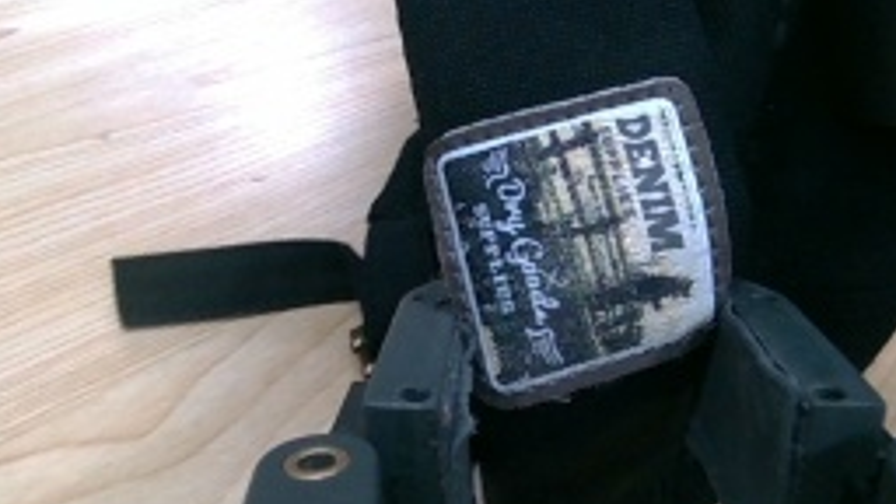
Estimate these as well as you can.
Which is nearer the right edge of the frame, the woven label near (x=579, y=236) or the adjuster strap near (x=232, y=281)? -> the woven label
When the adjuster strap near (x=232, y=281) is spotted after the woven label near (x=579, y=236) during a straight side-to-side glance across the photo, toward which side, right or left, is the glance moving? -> left
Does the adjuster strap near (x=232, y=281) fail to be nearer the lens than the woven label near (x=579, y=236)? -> yes
